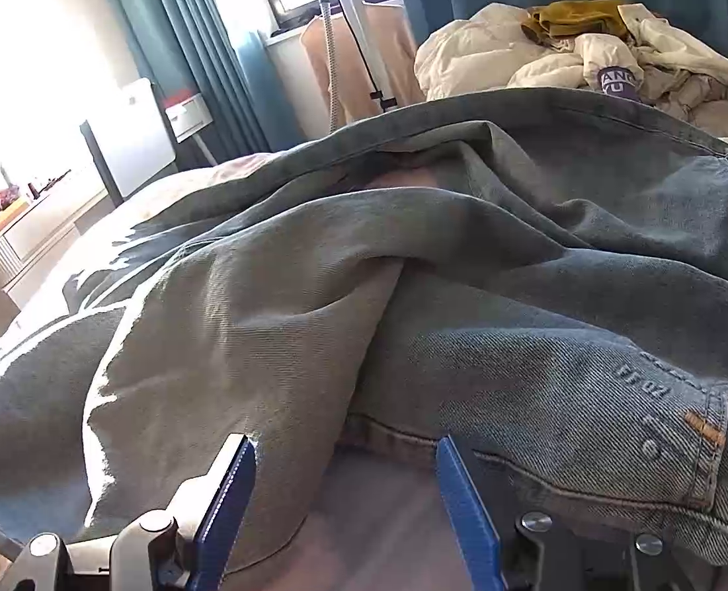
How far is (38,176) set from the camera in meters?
1.189

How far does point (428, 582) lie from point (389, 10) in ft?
4.873

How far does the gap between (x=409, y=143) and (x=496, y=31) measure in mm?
838

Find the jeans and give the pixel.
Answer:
[467,290]

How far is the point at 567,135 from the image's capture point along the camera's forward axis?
1.022 feet

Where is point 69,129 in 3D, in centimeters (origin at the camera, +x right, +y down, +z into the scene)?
(-124.3, -76.0, 130.0)

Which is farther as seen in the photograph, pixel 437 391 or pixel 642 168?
pixel 642 168

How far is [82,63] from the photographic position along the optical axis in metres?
1.314

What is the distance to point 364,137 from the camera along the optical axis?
351mm

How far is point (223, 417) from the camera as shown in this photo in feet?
0.515

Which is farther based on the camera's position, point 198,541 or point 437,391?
point 437,391

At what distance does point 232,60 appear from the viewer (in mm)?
1437

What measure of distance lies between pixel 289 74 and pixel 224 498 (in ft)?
5.746

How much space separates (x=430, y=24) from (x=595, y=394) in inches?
54.14

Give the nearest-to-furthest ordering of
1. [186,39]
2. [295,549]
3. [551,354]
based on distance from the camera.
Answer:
[551,354] → [295,549] → [186,39]

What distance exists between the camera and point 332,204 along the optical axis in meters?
0.203

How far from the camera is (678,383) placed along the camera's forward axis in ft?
0.355

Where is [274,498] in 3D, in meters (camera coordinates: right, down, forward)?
(-0.036, 0.082, 0.146)
